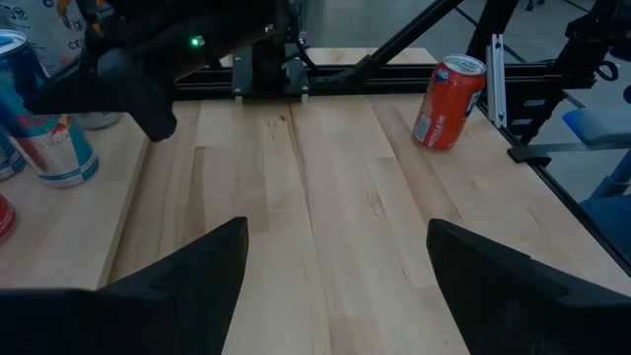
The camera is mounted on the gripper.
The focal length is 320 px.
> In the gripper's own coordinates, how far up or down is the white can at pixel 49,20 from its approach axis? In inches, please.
It's 3.8 inches up.
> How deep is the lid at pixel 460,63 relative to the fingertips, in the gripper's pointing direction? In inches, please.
The lid at pixel 460,63 is 13.0 inches ahead.
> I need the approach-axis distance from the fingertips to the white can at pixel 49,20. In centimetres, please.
Something like 23.7 centimetres.
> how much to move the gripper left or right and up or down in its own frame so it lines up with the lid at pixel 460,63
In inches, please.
You'd move 6.7 inches to the right and 2.3 inches up.
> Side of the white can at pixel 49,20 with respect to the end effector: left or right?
For the white can at pixel 49,20, it's left.
